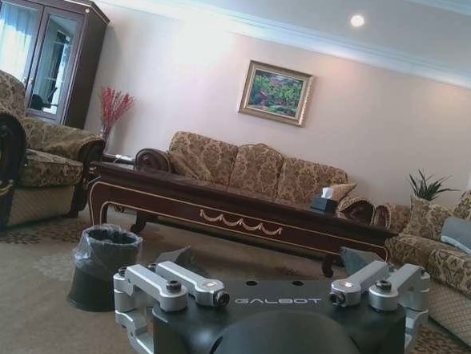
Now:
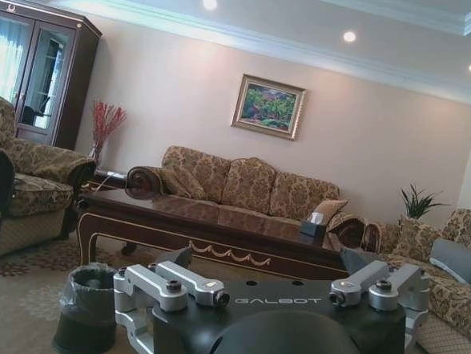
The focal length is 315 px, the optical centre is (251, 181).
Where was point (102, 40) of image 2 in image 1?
[109, 27]
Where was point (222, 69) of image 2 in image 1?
[229, 55]
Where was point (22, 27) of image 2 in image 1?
[30, 13]
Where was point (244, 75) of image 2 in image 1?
[251, 62]
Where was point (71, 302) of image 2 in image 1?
[86, 256]
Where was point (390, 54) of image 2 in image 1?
[398, 38]
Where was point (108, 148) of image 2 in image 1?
[115, 135]
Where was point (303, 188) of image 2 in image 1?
[310, 173]
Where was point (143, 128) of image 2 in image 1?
[151, 115]
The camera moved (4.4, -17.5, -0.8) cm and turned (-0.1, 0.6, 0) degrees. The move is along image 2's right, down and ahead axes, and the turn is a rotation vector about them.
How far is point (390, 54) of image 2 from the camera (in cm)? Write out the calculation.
In image 1: (398, 38)
Lens distortion: small
With the camera's turn undone = (398, 38) rotated by (0.1, -0.6, 0) degrees = (394, 38)
Disparity in y = 38 − 54 = -16 px
Pixels from centre = 38 − 181 = -143 px
Depth = (focal length × move down − pixels from centre × move ahead) ÷ disparity = (315 × (-17.5) − (-143) × (-0.8)) ÷ (-16) = (-5512.5 − 114.4) ÷ (-16) = -5626.9 ÷ (-16) = 351.7 cm
